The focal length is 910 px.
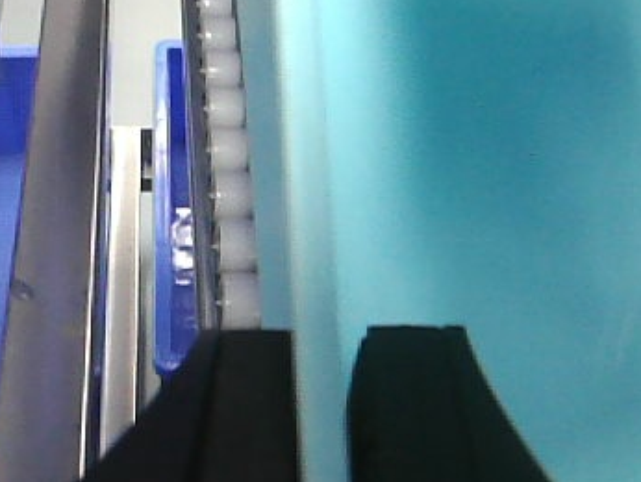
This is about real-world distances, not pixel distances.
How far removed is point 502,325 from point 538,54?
6.3cm

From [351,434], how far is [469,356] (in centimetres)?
1.8

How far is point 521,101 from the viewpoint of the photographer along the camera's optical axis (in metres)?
0.211

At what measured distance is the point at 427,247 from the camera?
21.1cm

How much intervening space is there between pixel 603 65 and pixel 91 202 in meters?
0.299

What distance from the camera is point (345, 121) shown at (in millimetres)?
214

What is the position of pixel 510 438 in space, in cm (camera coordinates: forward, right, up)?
(9.1, 1.8, -1.9)

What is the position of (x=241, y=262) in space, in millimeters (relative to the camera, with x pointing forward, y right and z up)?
(472, -40, -11)

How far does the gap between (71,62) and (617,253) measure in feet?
1.257

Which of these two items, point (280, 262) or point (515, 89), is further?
point (515, 89)

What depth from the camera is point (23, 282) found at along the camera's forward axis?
1.351 feet

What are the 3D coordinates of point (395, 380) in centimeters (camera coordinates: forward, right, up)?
(9.8, 0.8, -1.4)

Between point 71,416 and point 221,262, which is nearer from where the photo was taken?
point 71,416

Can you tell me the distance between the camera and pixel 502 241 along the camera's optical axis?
21.0 cm

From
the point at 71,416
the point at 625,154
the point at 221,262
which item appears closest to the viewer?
the point at 625,154

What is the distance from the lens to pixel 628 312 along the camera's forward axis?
0.690 feet

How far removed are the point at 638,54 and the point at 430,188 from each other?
0.058m

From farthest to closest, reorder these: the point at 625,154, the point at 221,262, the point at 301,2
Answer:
the point at 221,262
the point at 625,154
the point at 301,2

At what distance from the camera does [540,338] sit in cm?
21.2

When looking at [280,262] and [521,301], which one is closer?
[280,262]

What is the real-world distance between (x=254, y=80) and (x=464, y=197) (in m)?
0.064

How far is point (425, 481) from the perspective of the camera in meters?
0.085

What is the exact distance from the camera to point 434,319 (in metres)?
0.211
